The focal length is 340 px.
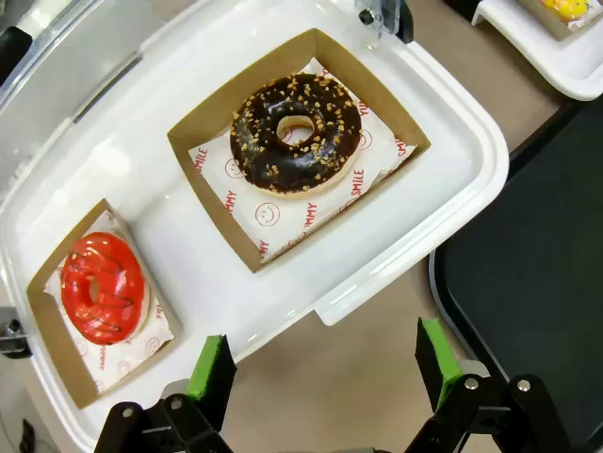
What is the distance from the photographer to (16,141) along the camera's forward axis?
0.246m

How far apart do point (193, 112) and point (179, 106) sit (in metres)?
0.056

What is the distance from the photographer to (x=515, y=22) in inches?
8.78

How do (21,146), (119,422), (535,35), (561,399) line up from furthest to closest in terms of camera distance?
(21,146)
(535,35)
(561,399)
(119,422)

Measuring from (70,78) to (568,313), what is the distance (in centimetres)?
47.7

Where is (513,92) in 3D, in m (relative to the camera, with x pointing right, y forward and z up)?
(0.179, 0.234, 0.117)

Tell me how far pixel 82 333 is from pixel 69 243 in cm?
8.7

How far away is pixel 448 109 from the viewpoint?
8.74 inches

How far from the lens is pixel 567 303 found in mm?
206

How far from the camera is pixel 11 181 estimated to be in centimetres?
28.2

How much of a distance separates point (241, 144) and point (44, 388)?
31.7cm

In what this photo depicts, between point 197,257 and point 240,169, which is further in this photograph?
point 197,257

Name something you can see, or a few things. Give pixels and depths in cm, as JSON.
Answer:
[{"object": "nut-topped chocolate donut", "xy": [296, 134], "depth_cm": 23.8}, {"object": "red donut", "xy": [102, 287], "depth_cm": 22.9}]

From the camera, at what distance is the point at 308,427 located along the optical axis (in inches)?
9.05

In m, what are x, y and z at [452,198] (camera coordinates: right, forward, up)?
(0.106, 0.223, 0.023)

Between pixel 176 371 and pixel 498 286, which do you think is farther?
pixel 176 371

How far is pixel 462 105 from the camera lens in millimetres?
217

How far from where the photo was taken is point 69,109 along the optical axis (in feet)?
0.901
